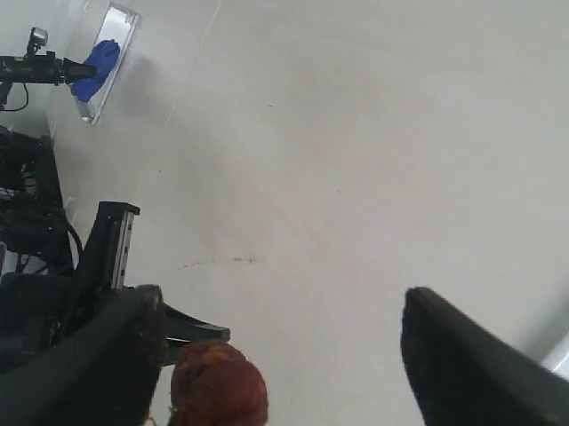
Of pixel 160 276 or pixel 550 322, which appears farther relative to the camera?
pixel 160 276

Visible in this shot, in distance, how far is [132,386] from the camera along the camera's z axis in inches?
3.86

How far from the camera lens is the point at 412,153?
13.70 inches

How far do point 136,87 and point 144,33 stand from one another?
0.534 feet

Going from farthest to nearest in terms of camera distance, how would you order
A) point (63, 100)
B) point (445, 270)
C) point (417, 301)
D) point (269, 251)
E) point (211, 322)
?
point (63, 100) > point (211, 322) > point (269, 251) > point (445, 270) > point (417, 301)

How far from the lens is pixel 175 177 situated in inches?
26.61

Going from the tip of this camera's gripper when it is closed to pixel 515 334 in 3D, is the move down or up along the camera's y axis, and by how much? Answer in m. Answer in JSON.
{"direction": "down", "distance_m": 0.048}

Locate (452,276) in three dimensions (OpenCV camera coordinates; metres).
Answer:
(0.113, 0.054, 0.293)

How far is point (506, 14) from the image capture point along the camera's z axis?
32.1 centimetres

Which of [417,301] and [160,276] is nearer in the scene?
[417,301]

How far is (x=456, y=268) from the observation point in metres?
0.292

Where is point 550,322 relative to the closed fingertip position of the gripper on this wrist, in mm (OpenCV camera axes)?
(146, 38, 120)

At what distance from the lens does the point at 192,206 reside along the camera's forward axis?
0.606 m

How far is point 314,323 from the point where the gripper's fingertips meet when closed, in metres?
0.267

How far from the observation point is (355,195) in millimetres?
381

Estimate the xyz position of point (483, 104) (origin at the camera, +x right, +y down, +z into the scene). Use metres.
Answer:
(0.142, -0.065, 0.314)

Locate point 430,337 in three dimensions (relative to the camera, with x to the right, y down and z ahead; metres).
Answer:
(0.034, 0.033, 0.101)

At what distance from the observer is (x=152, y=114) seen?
33.04 inches

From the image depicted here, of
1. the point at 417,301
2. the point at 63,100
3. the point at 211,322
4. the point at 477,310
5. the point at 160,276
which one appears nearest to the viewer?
the point at 417,301

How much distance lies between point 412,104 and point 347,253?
135 mm

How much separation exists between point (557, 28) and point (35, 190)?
58.48 inches

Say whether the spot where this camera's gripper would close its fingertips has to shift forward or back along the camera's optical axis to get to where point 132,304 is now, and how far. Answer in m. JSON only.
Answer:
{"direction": "back", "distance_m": 0.019}

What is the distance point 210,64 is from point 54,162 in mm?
1050

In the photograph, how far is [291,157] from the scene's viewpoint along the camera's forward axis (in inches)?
18.34

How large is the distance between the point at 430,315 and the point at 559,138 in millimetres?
223

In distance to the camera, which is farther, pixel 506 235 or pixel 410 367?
pixel 506 235

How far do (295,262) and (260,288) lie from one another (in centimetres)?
5.4
